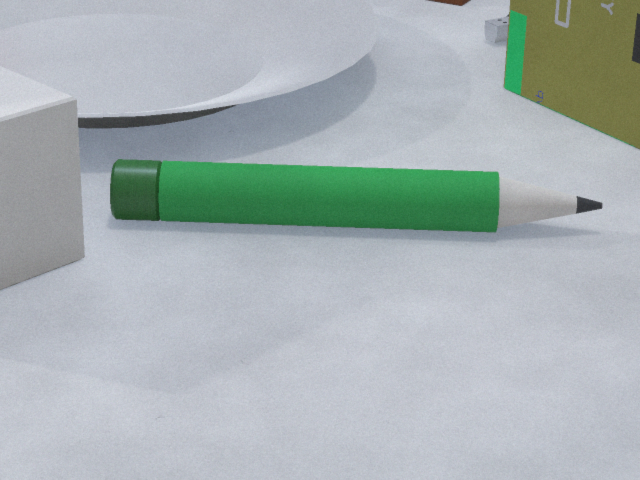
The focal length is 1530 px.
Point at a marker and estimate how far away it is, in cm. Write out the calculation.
Pixel: (331, 196)
Edges: (110, 189), (601, 205)
Apparent size = √((601 - 110)² + (205 - 189)²) = 491 px
True size ≈ 14.3 cm
Distance from the camera = focal length × true size / apparent size = 1530 × 14.3 / 491 = 44.6 cm
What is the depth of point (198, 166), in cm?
44.5
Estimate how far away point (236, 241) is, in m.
0.441
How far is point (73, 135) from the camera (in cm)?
41.1
